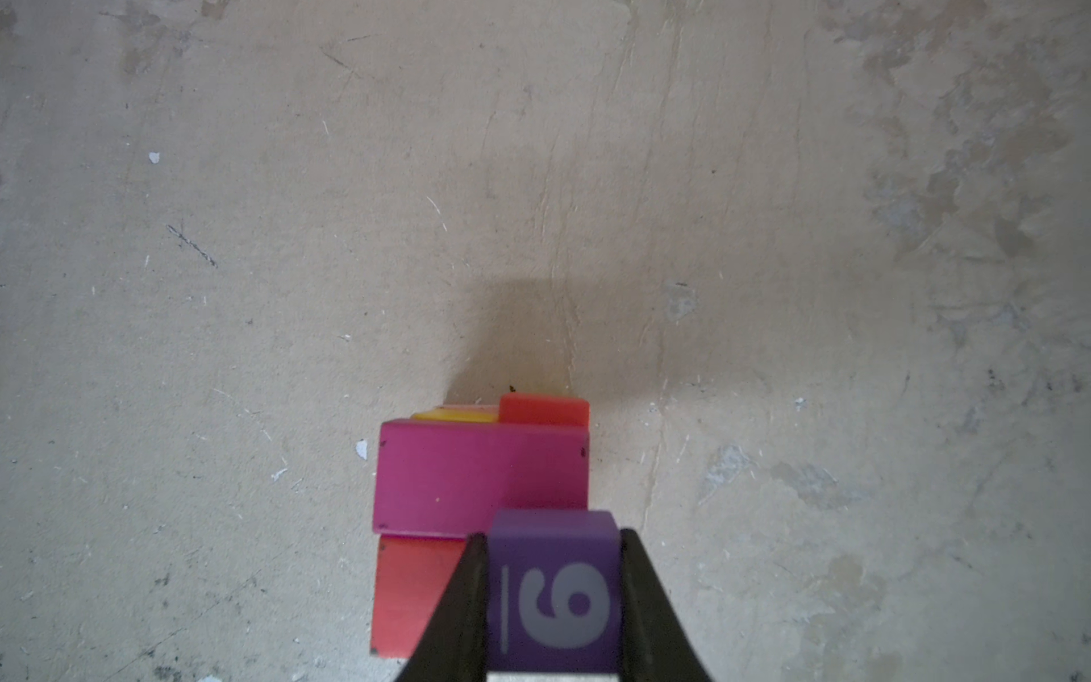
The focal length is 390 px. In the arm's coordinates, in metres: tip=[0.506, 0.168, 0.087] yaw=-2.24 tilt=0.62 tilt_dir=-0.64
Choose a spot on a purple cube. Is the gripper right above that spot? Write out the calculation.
Purple cube: pixel (555, 603)
Spot straight below the gripper: (540, 557)
Error right in the image ≈ 0.004 m
Error up in the image ≈ 0.000 m
Image right, in the arm's axes = (cos(yaw), sin(yaw)) = (cos(-2.24), sin(-2.24)) = (-0.620, -0.784)
Image up, in the arm's axes = (-sin(yaw), cos(yaw)) = (0.784, -0.620)
Move = error right × image right + error up × image up = 0.004 × (-0.620, -0.784) + 0.000 × (0.784, -0.620) = (-0.002, -0.003) m
Goal = tip + move = (0.506, 0.168) + (-0.002, -0.003) = (0.504, 0.165) m
Distance to move = √((-0.002)² + (-0.003)²) = 0.004 m
Lined up (within 0.02 m)? 0.004 < 0.02, so yes
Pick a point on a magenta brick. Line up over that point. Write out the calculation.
Magenta brick: pixel (478, 478)
Spot straight below the gripper: (540, 557)
Error right in the image ≈ -0.017 m
Error up in the image ≈ 0.016 m
Image right, in the arm's axes = (cos(yaw), sin(yaw)) = (cos(-2.24), sin(-2.24)) = (-0.620, -0.784)
Image up, in the arm's axes = (-sin(yaw), cos(yaw)) = (0.784, -0.620)
Move = error right × image right + error up × image up = -0.017 × (-0.620, -0.784) + 0.016 × (0.784, -0.620) = (0.023, 0.003) m
Goal = tip + move = (0.506, 0.168) + (0.023, 0.003) = (0.529, 0.171) m
Distance to move = √(0.023² + 0.003²) = 0.023 m
Lined up already (within 0.02 m)? 0.023 ≥ 0.02, so no
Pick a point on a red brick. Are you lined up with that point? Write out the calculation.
Red brick: pixel (413, 589)
Spot straight below the gripper: (540, 557)
Error right in the image ≈ -0.035 m
Error up in the image ≈ -0.012 m
Image right, in the arm's axes = (cos(yaw), sin(yaw)) = (cos(-2.24), sin(-2.24)) = (-0.620, -0.784)
Image up, in the arm's axes = (-sin(yaw), cos(yaw)) = (0.784, -0.620)
Move = error right × image right + error up × image up = -0.035 × (-0.620, -0.784) + (-0.012) × (0.784, -0.620) = (0.012, 0.035) m
Goal = tip + move = (0.506, 0.168) + (0.012, 0.035) = (0.518, 0.203) m
Distance to move = √(0.012² + 0.035²) = 0.037 m
Lined up (within 0.02 m)? 0.037 ≥ 0.02, so no
